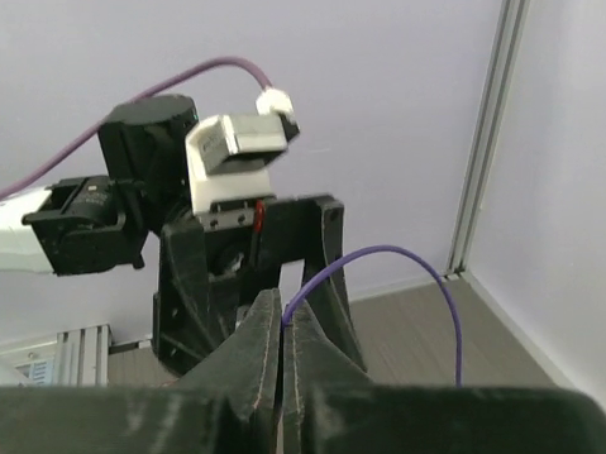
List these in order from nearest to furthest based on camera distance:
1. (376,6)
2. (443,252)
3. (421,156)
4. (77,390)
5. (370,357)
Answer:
1. (77,390)
2. (376,6)
3. (370,357)
4. (421,156)
5. (443,252)

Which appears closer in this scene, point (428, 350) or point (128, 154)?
point (128, 154)

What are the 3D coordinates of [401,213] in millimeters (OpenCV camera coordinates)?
(190, -26, 964)

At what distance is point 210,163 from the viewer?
29.8 cm

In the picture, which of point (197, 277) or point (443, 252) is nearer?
point (197, 277)

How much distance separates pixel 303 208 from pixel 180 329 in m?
0.115

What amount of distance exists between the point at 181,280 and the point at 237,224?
0.185ft

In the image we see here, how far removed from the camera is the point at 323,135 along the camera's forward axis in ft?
2.706

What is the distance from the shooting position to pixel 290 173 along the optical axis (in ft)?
2.776

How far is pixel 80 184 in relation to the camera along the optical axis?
1.326 feet

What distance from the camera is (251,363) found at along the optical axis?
90 millimetres

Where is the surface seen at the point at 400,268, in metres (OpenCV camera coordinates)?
(0.203, 0.088, 1.039)

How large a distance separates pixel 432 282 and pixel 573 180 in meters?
0.366

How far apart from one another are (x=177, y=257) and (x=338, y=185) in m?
0.627

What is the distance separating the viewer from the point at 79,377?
806mm

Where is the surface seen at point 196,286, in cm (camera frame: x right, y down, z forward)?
(-6.2, 3.5, 28.7)

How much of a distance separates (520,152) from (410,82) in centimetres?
22.4

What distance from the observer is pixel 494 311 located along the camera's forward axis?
3.092 feet

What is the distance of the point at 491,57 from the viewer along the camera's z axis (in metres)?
0.833

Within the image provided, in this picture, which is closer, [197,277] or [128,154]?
[197,277]

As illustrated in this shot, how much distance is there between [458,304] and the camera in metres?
0.958

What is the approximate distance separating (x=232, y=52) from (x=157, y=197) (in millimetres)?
407

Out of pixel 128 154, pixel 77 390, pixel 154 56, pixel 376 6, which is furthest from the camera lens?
pixel 376 6
